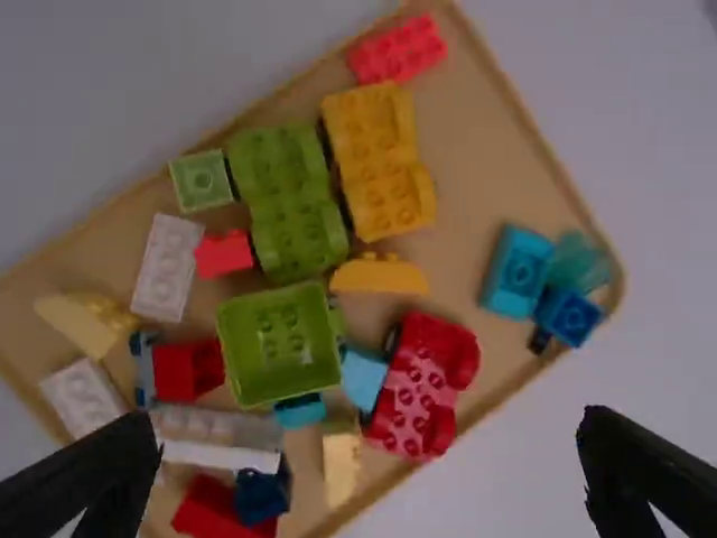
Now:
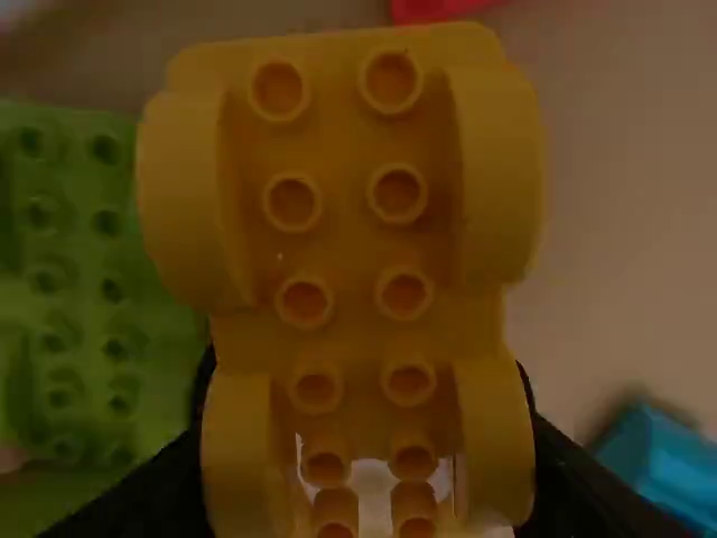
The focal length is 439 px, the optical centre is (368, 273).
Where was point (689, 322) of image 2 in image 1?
[506, 181]
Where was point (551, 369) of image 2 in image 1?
[460, 212]
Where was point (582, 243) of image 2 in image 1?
[454, 158]
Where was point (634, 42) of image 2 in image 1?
[448, 86]
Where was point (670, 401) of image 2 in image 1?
[512, 218]
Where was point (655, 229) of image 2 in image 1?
[479, 147]
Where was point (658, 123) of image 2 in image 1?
[466, 111]
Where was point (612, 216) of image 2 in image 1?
[462, 146]
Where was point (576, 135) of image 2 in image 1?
[439, 119]
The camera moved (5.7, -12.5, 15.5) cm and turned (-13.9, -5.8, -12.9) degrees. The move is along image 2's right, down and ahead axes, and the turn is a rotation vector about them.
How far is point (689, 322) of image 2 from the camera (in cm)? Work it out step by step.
Same point in image 1: (506, 181)
Lens distortion: small
Without the rotation = (506, 181) rotated by (13.9, 5.8, 12.9) degrees = (602, 100)
Disparity in y = 100 - 322 = -222 px
Pixels from centre = 100 - 273 = -173 px
Depth = (focal length * move down - pixels from centre * move ahead) / disparity = (439 * (-12.5) - (-173) * 15.5) / (-222) = (-5487.5 - (-2681.5)) / (-222) = -2806 / (-222) = 12.6 cm
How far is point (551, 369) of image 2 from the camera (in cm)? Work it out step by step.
Same point in image 1: (460, 212)
Lens distortion: small
Without the rotation = (460, 212) rotated by (13.9, 5.8, 12.9) degrees = (540, 125)
Disparity in y = 125 - 369 = -244 px
Pixels from centre = 125 - 273 = -148 px
Depth = (focal length * move down - pixels from centre * move ahead) / disparity = (439 * (-12.5) - (-148) * 15.5) / (-244) = (-5487.5 - (-2294)) / (-244) = -3193.5 / (-244) = 13.1 cm
